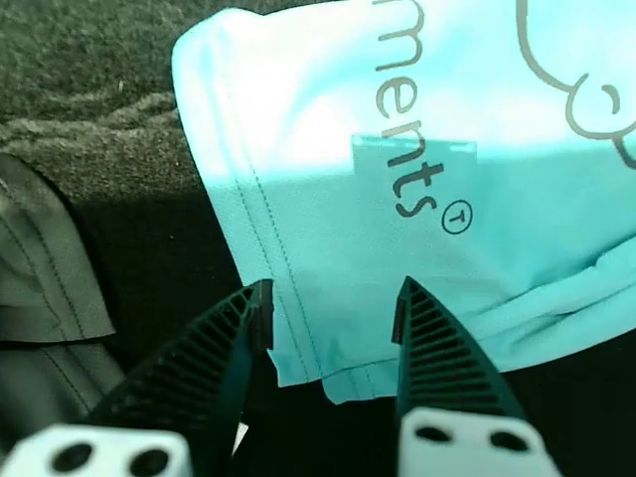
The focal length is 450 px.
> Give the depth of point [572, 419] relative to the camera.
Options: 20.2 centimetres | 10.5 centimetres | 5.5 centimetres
20.2 centimetres
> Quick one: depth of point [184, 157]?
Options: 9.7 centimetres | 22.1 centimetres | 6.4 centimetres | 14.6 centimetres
14.6 centimetres
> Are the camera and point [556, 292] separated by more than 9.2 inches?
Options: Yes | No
No
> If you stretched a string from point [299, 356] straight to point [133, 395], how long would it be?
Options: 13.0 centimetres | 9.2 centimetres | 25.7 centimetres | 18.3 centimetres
9.2 centimetres
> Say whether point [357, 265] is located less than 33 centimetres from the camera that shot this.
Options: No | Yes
Yes
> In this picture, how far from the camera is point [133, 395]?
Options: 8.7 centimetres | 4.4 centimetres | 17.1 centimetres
8.7 centimetres
